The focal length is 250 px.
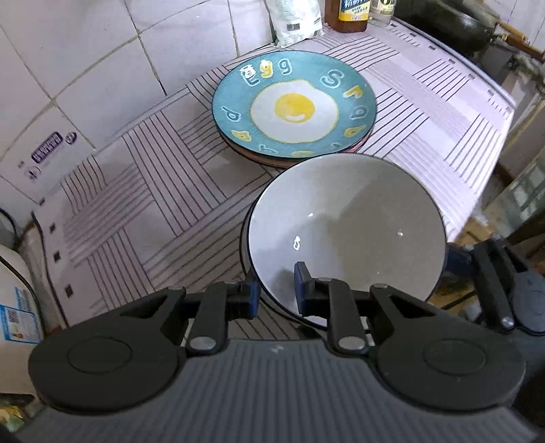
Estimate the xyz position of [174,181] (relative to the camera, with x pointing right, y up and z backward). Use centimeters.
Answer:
(-11.9, 3.6, -28.6)

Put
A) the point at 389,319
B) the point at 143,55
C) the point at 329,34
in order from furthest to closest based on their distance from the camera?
the point at 329,34, the point at 143,55, the point at 389,319

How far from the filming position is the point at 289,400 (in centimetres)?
4.3

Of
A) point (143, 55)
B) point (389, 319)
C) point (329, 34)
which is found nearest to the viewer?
point (389, 319)

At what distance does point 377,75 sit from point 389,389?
40.3cm

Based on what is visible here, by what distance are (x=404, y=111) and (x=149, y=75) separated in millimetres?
359

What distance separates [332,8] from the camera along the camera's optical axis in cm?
36.8

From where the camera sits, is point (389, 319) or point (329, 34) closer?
point (389, 319)

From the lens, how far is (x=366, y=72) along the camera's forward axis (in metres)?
0.33

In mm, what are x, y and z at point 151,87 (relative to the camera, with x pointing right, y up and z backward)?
(-180, 182, -310)

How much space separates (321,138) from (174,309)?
0.814 feet

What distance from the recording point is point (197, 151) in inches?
11.84

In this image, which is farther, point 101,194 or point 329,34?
point 329,34

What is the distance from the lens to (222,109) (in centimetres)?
27.6

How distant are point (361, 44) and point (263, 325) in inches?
18.27

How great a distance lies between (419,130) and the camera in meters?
0.29

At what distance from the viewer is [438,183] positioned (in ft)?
0.87

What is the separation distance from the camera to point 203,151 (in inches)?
11.84

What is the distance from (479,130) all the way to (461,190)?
139 mm

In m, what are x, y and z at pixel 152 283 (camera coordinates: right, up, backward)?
(-0.129, -0.075, -0.241)

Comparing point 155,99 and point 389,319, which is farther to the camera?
point 155,99

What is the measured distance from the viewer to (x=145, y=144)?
30.7 centimetres

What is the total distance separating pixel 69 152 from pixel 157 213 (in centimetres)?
18.7
